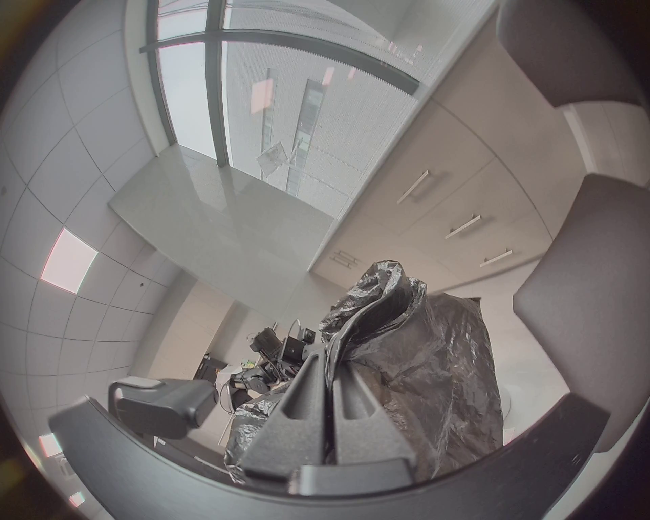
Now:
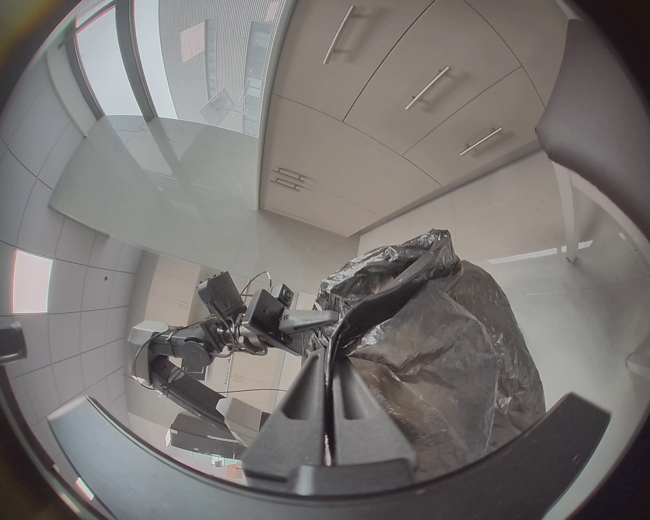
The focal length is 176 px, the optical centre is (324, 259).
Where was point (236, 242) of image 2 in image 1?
[286, 296]
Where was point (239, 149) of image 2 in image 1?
[298, 215]
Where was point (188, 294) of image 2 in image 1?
[215, 321]
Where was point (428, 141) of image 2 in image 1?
[457, 255]
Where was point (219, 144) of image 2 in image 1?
[283, 207]
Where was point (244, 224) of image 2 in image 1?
[296, 282]
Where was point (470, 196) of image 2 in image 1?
[485, 291]
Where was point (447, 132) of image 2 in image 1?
[472, 251]
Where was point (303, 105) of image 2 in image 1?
[374, 220]
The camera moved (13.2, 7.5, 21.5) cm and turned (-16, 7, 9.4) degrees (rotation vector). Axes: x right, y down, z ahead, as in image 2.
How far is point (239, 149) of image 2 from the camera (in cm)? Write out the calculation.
In image 1: (298, 215)
Lens distortion: too large to triangulate
Depth ≈ 104.9 cm
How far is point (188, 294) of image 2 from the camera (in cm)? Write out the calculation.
In image 1: (215, 321)
Lens distortion: too large to triangulate
Depth ≈ 201.6 cm
